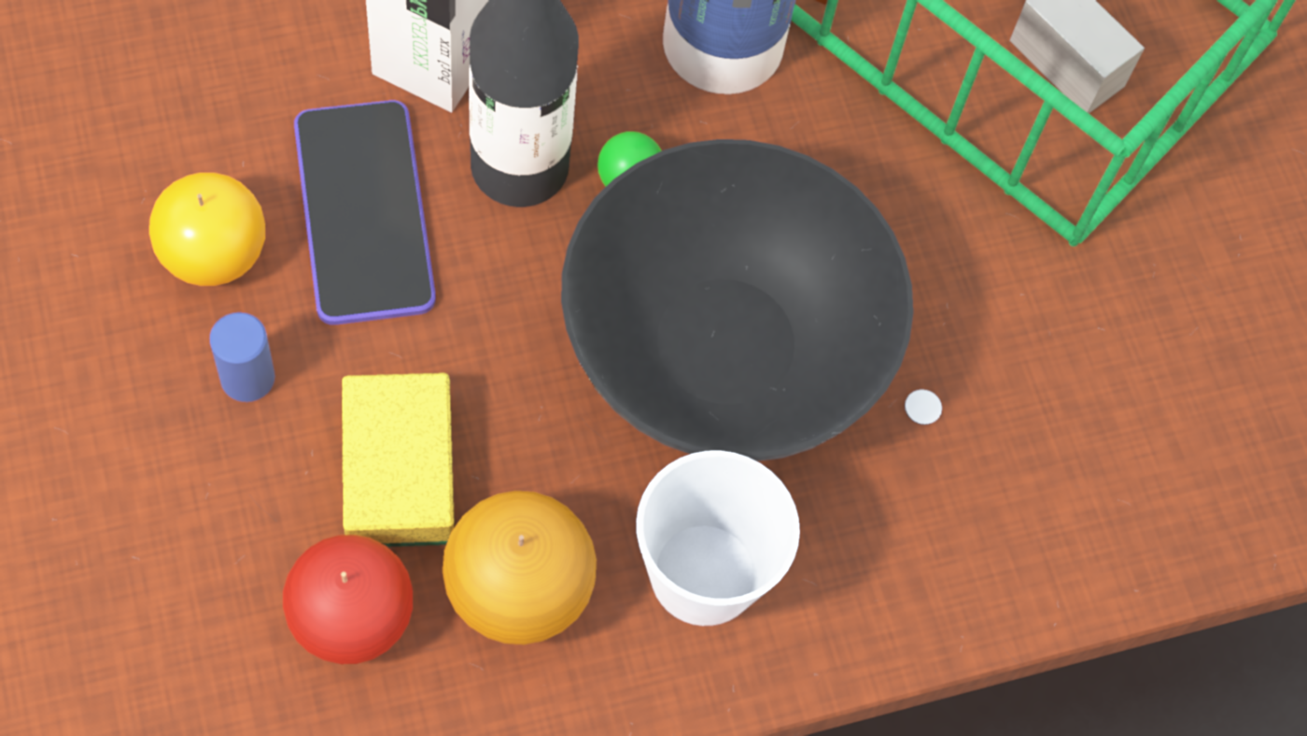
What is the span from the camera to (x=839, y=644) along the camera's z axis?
47.49 inches

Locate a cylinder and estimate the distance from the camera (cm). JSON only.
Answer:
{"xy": [243, 357], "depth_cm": 118.9}

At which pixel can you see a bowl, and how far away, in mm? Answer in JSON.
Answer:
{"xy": [737, 299], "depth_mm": 1284}

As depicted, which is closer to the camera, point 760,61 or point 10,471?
point 10,471

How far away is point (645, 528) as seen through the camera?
3.797 feet

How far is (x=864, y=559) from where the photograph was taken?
122.7cm

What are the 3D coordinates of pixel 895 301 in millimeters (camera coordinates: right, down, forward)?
(138, -38, 1236)

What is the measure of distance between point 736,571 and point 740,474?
6.9cm

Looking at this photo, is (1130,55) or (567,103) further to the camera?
(1130,55)

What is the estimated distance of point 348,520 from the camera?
1180mm

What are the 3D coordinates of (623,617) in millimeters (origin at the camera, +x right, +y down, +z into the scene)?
(-17, 138, 1203)

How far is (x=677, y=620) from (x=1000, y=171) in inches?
13.72

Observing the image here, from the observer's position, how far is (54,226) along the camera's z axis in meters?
1.275

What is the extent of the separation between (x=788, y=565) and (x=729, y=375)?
0.161 meters

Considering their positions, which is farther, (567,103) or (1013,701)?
(1013,701)

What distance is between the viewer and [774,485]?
116.0 cm

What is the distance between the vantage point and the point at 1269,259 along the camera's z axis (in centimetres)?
132.6

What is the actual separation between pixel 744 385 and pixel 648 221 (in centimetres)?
11.1

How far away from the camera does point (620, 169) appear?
1279 mm
